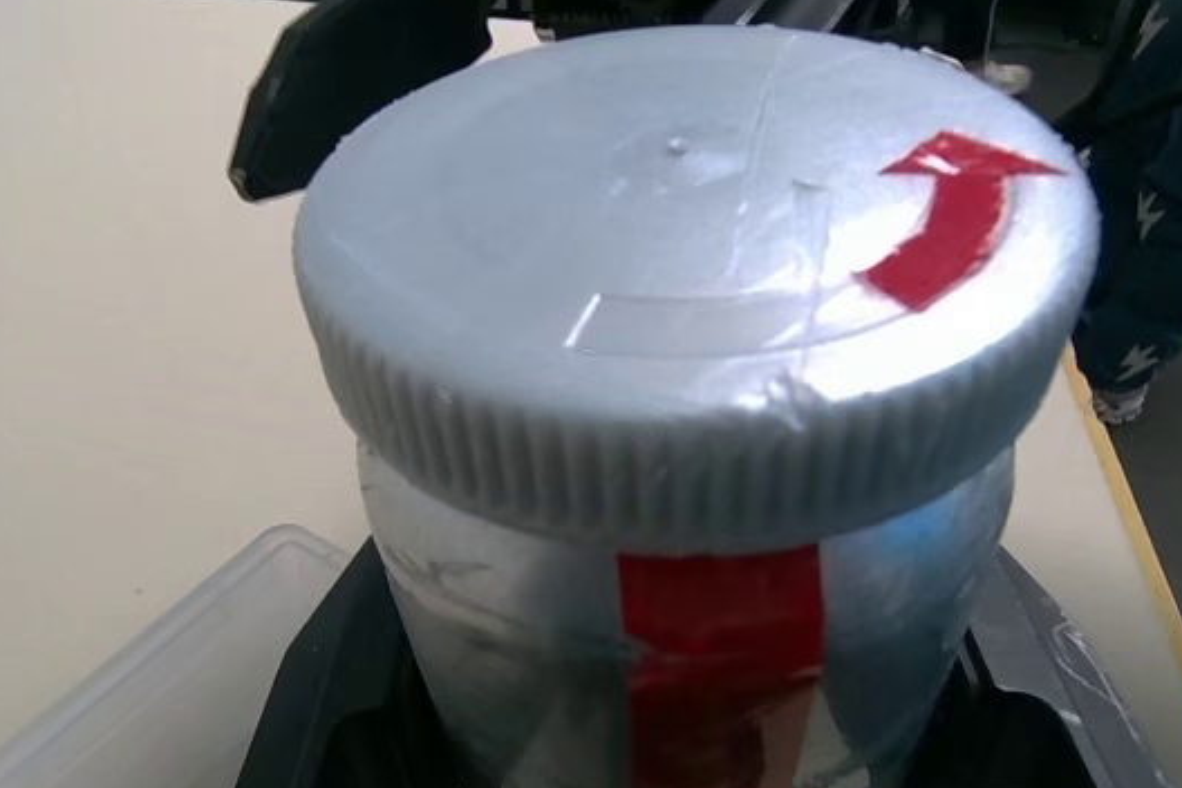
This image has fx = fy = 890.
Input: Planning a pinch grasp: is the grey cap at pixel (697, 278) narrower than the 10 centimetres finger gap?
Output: Yes
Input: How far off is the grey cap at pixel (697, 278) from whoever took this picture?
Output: Somewhere near 60 millimetres.
